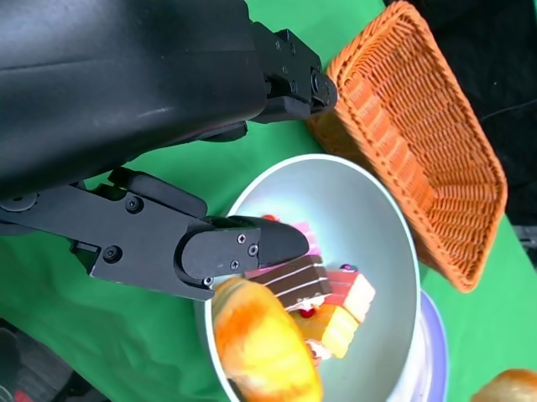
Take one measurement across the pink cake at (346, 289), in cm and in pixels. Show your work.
Real size ≈ 4.0 cm
Endpoints: (329, 280), (370, 303)
Size in the image = √((370 − 329)² + (303 − 280)²) = 47 px
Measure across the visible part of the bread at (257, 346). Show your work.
Real size ≈ 4.8 cm
Endpoints: (220, 359), (299, 332)
Size in the image = √((299 − 220)² + (359 − 332)²) = 83 px
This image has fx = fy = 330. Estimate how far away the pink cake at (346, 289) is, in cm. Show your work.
Depth = focal length × real size ÷ size in the image = 330 × 4.0 ÷ 47 = 28.1 cm
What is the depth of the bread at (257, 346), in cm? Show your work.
Depth = focal length × real size ÷ size in the image = 330 × 4.8 ÷ 83 = 19.1 cm
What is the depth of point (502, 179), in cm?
45.3
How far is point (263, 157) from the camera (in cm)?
34.1
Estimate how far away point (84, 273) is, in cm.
24.1
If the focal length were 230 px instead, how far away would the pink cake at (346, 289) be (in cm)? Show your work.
Depth = focal length × real size ÷ size in the image = 230 × 4.0 ÷ 47 = 19.6 cm
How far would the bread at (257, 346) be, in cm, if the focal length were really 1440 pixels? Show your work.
Depth = focal length × real size ÷ size in the image = 1440 × 4.8 ÷ 83 = 83.3 cm
